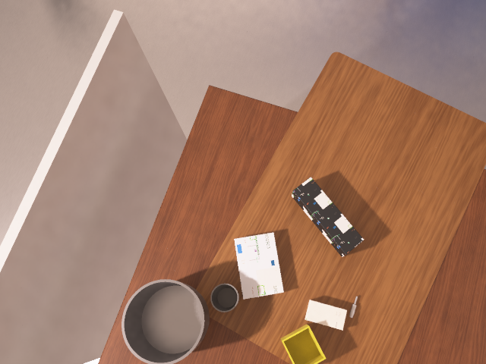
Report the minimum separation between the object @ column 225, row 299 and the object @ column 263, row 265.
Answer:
~0.7cm
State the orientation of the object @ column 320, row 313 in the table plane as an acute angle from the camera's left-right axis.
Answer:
~16 degrees
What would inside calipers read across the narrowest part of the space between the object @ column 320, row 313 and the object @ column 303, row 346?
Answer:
~0.8cm
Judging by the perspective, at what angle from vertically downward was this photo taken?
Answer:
~15 degrees
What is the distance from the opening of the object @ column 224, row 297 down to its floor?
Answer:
~5.9cm
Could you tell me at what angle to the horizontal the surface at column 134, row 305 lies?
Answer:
~89 degrees
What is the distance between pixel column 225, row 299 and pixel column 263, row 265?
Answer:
~10.7cm
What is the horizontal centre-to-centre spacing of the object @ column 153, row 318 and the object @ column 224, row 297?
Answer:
~11.5cm
